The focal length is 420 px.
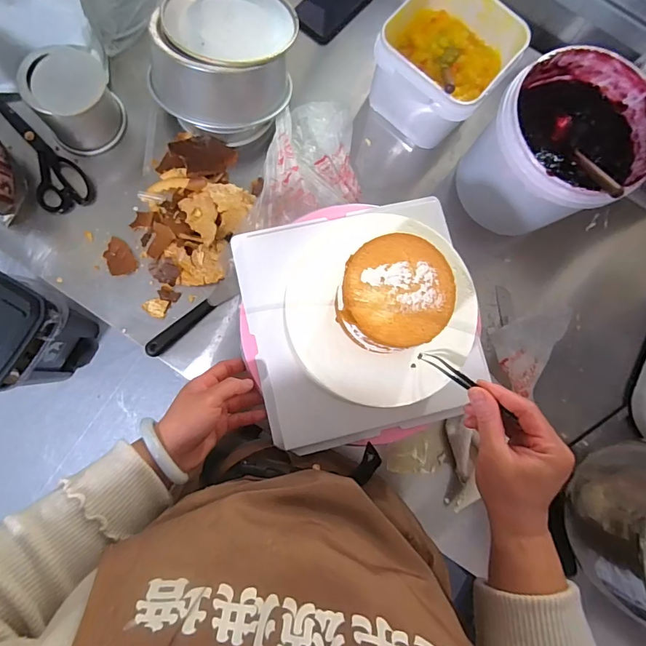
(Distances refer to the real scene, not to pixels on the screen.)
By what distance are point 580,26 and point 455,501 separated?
77.8 cm

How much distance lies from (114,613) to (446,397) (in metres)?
0.370

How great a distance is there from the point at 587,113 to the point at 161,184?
61.3cm

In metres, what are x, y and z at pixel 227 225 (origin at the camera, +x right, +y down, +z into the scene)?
(-0.138, -0.142, 0.603)

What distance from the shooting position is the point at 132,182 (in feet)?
2.371

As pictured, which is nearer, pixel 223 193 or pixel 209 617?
pixel 209 617

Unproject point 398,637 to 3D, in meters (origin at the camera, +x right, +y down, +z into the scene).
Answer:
(0.046, 0.193, 0.269)

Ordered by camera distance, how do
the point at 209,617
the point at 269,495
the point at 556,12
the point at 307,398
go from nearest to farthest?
1. the point at 209,617
2. the point at 269,495
3. the point at 307,398
4. the point at 556,12

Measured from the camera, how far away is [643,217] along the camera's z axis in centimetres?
72.8

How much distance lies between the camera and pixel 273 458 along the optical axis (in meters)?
0.471

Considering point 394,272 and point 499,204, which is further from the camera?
point 499,204

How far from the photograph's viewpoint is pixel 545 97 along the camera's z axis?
590 millimetres

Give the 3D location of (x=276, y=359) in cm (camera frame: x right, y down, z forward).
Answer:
(-5.5, 4.3, 49.7)

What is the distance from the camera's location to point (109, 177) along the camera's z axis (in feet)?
2.290

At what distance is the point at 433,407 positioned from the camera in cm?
49.7

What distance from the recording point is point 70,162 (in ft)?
2.030

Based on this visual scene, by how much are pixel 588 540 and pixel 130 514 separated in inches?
20.90

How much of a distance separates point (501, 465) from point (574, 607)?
0.122 meters

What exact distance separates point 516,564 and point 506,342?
30.8 centimetres

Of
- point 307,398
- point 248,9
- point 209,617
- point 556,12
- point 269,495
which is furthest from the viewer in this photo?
point 556,12

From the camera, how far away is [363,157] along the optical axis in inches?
31.34

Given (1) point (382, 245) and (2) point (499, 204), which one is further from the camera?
(2) point (499, 204)

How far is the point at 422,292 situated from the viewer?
36.6cm
